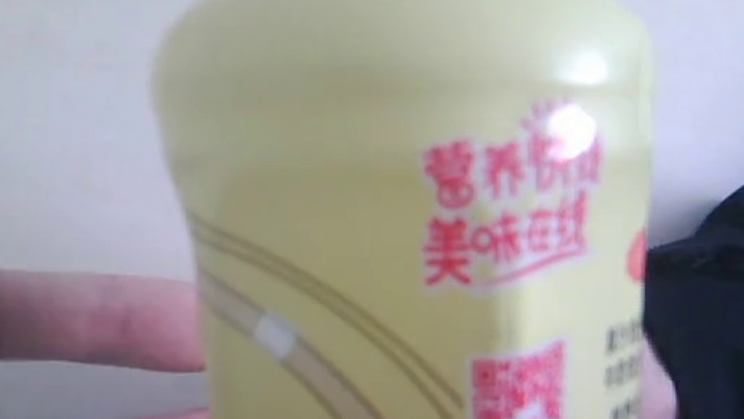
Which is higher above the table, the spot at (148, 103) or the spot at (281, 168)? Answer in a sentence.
The one that's higher is the spot at (281, 168).
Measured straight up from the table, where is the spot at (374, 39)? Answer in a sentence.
Measured up from the table, the spot at (374, 39) is at 18.9 cm.
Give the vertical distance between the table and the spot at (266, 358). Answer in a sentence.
Relative to the table, the height of the spot at (266, 358) is 17.1 cm.
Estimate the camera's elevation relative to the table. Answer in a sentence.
The camera is 24.3 cm above the table.
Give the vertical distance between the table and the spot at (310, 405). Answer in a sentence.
Relative to the table, the height of the spot at (310, 405) is 17.3 cm.
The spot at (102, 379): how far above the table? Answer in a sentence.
Measured up from the table, the spot at (102, 379) is at 0.0 cm.
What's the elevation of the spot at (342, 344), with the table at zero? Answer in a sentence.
Measured up from the table, the spot at (342, 344) is at 17.8 cm.
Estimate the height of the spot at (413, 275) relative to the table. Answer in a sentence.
The spot at (413, 275) is 18.4 cm above the table.
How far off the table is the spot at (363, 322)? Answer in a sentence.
Relative to the table, the height of the spot at (363, 322) is 18.0 cm.
